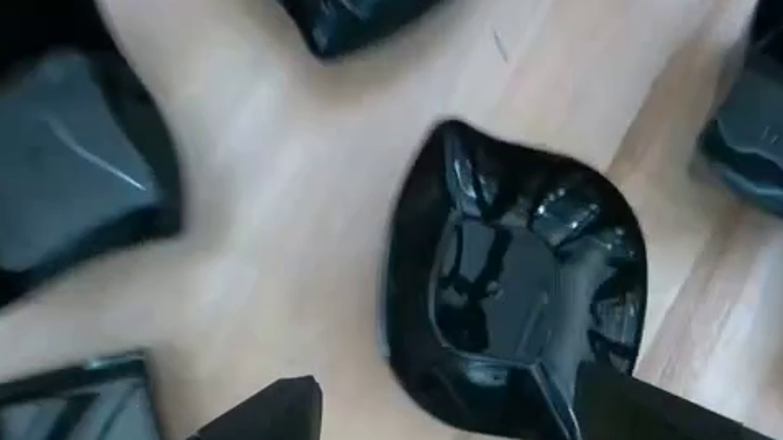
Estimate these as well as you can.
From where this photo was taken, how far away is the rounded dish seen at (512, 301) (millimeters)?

154 millimeters

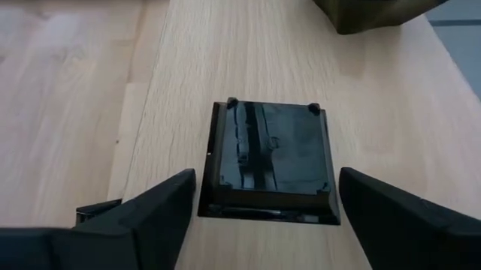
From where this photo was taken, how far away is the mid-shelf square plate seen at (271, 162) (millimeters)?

103 millimeters

